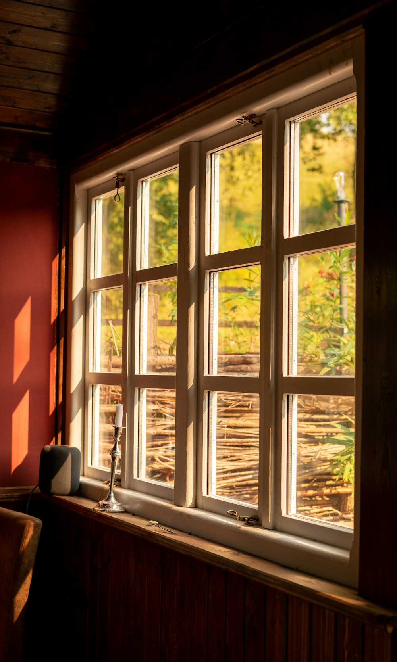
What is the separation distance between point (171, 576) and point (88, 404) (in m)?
1.15

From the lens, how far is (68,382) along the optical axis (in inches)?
129

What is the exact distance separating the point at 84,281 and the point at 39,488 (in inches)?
40.5

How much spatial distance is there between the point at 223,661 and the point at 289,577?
46 cm

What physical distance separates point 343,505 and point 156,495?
1005 mm

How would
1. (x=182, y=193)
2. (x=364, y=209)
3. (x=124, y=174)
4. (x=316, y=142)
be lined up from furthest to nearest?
(x=124, y=174)
(x=182, y=193)
(x=316, y=142)
(x=364, y=209)

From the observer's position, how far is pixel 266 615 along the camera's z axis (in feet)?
6.04

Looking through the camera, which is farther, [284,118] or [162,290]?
[162,290]

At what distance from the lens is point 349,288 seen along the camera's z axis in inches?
71.1

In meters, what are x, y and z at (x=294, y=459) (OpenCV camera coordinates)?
(0.29, 0.38, 1.97)

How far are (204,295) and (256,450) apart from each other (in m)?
0.60

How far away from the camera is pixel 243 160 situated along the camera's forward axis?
2234mm

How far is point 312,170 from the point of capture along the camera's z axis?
1.95m

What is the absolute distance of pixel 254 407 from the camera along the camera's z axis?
2127mm

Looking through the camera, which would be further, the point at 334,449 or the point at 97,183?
the point at 97,183

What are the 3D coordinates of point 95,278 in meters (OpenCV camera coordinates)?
(-0.50, -0.25, 3.19)

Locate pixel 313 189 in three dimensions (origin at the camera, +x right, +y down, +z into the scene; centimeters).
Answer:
(34, -42, 195)

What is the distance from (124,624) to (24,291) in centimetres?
161

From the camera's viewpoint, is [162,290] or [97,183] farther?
[97,183]

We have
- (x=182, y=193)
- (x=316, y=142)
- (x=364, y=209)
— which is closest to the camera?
(x=364, y=209)

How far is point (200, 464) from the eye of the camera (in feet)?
7.72

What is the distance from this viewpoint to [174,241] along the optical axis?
2615 millimetres

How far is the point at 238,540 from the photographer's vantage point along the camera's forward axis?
2049 millimetres
